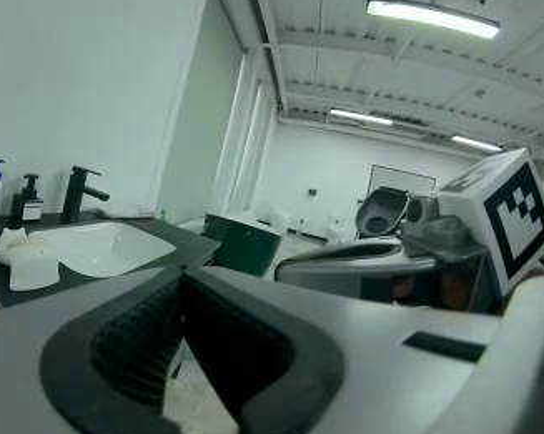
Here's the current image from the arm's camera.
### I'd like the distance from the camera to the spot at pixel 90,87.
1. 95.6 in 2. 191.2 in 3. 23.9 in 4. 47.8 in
3

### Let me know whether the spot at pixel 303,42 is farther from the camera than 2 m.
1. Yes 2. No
1

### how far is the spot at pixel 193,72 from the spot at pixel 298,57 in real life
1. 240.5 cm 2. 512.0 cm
1

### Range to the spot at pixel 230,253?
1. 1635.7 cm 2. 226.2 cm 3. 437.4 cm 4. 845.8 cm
2

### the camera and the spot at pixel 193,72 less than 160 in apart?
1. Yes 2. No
1

